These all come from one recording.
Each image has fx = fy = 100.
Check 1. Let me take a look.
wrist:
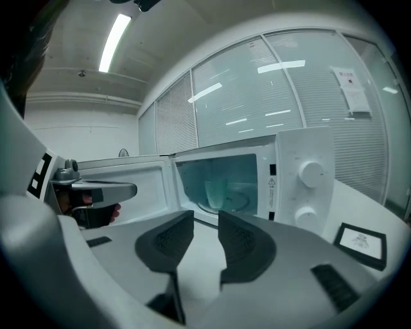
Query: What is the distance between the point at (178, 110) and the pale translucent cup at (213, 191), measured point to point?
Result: About 1418 mm
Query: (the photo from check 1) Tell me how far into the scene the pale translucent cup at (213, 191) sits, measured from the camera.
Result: About 298 mm
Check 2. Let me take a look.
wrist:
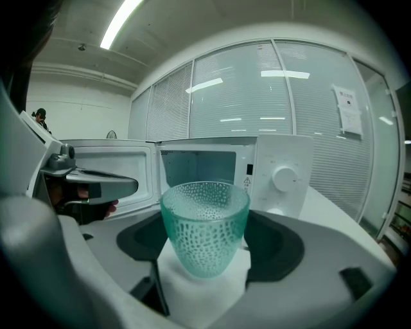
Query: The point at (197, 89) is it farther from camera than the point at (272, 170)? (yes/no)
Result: Yes
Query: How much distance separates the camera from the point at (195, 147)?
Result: About 257 mm
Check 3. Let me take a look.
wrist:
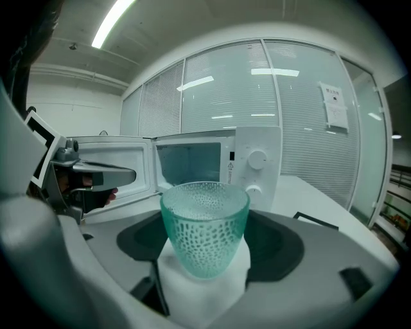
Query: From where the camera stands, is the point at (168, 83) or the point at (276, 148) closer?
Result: The point at (276, 148)
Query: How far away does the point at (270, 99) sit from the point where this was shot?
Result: About 693 mm
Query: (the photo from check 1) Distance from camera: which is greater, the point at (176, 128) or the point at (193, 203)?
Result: The point at (176, 128)
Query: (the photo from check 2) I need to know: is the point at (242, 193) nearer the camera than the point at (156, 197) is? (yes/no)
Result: Yes
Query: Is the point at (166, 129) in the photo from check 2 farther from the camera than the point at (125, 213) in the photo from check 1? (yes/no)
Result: Yes
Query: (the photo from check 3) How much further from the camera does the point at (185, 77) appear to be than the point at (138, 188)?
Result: About 706 mm
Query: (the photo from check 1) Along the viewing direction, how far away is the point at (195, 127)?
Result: About 1160 mm
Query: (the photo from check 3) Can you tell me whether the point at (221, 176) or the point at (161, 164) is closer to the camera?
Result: The point at (221, 176)
